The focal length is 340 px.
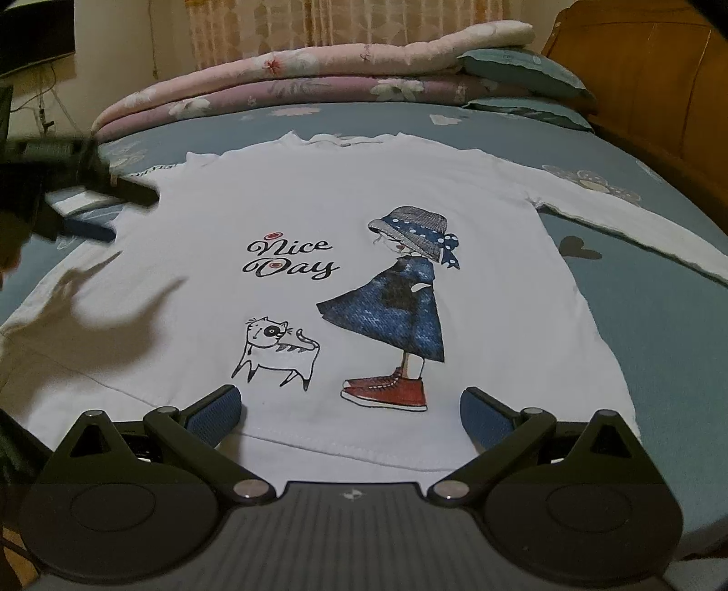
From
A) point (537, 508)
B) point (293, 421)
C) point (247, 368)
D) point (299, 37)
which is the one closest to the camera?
point (537, 508)

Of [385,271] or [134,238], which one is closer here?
[385,271]

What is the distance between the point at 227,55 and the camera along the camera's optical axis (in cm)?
196.9

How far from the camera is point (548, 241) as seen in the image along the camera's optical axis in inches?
9.35

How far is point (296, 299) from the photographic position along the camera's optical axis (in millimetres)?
200

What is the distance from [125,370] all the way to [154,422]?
11.3 cm

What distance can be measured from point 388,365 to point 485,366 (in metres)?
0.049

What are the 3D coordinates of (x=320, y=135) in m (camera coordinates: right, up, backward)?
(-0.050, 0.279, -0.482)

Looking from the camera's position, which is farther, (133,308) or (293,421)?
(133,308)

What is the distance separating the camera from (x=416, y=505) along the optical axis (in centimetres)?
5.3

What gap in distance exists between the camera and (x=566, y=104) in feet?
2.595

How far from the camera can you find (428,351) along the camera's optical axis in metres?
0.167

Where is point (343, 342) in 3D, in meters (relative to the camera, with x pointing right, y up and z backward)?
(-0.004, -0.015, -0.175)

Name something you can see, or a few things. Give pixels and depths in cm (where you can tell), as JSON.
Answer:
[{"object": "blue dress", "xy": [401, 309], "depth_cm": 19.0}, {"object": "blue patterned sheet", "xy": [659, 318]}, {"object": "white long-sleeved shirt", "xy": [318, 204], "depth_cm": 29.7}]

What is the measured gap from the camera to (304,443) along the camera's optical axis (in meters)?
0.134

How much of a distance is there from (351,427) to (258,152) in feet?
1.491

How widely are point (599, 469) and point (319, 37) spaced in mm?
2680

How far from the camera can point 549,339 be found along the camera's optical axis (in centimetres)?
16.5
